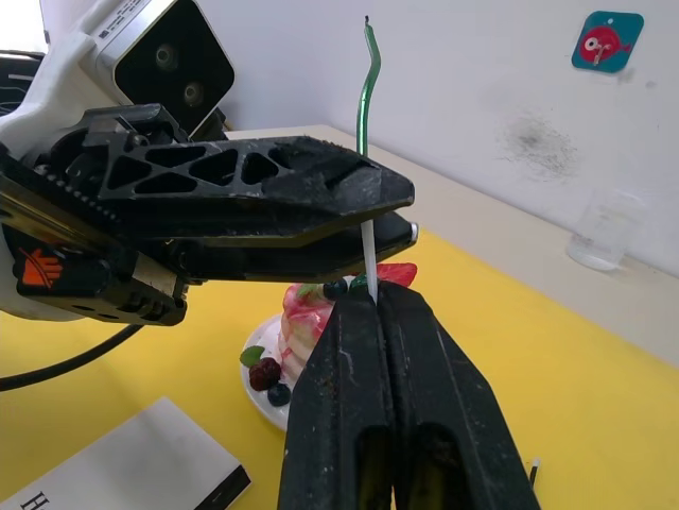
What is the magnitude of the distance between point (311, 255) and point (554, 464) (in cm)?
23.6

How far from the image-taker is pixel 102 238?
10.2cm

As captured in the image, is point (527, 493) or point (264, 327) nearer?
point (527, 493)

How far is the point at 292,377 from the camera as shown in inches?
9.91

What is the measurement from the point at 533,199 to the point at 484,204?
79mm

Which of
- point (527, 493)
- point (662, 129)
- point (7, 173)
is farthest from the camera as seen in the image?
point (662, 129)

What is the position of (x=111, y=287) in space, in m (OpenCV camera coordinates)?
(-0.058, 0.009, 0.103)

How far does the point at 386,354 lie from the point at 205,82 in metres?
0.130

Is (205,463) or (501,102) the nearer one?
(205,463)

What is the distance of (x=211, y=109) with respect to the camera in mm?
161

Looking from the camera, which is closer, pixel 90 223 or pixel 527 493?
pixel 527 493

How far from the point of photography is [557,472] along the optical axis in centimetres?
25.0

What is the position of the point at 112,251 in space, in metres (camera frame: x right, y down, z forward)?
(-0.059, 0.000, 0.105)

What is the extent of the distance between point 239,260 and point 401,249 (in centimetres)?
5.6

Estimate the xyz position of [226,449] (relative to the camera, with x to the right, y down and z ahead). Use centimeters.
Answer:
(-6.4, 10.9, 22.6)

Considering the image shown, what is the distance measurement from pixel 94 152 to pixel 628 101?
0.658 m

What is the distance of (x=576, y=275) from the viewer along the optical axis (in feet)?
1.689

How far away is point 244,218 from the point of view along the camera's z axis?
91mm

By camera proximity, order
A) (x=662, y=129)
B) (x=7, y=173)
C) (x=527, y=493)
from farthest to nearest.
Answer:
(x=662, y=129), (x=7, y=173), (x=527, y=493)

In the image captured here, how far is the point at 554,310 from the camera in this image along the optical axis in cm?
41.1

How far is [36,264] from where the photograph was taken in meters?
0.106

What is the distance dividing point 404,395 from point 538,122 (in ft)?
2.251

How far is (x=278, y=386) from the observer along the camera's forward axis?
9.83 inches
